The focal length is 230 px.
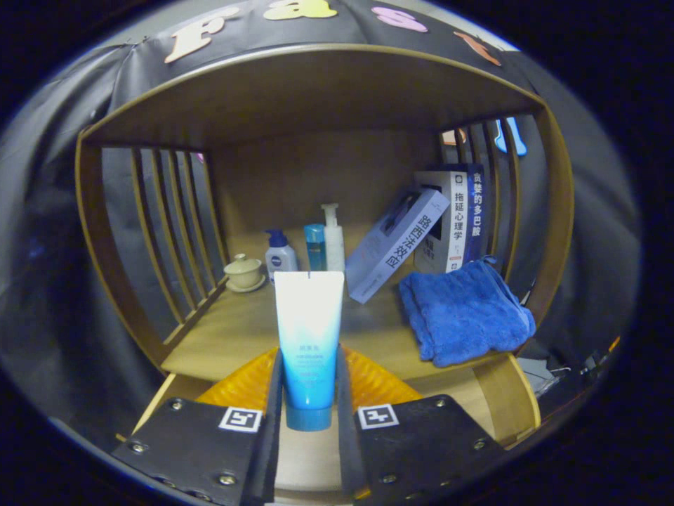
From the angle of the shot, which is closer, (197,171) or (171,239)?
(171,239)

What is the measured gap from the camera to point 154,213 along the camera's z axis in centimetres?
44.8

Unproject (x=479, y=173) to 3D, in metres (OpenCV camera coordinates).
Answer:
(0.244, -0.154, 0.309)

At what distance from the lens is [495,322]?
0.23 meters

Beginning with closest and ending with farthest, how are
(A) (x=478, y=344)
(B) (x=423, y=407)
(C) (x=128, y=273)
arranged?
(B) (x=423, y=407) → (A) (x=478, y=344) → (C) (x=128, y=273)

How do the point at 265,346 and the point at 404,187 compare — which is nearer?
the point at 265,346

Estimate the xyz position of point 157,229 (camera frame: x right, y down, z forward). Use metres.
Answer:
(-0.458, -0.077, 0.459)

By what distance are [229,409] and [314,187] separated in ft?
1.63

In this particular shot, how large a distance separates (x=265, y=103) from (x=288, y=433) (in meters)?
0.55

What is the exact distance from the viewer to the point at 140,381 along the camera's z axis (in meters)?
0.41

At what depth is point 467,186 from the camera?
0.32 meters

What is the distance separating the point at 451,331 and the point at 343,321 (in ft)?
0.58

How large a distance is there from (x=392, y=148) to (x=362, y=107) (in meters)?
0.19

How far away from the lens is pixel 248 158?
0.46m

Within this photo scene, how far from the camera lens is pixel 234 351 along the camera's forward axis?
0.934 ft

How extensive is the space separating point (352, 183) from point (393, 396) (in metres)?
0.49

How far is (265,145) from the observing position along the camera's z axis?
0.45 meters

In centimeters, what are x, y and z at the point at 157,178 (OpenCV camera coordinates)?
(-28.4, -14.6, 26.9)

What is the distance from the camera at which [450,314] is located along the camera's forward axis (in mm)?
258

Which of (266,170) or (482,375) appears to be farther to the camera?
(266,170)

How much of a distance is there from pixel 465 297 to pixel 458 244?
0.384ft

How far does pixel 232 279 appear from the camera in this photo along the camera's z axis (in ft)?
1.48

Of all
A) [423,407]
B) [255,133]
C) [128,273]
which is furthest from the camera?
[128,273]
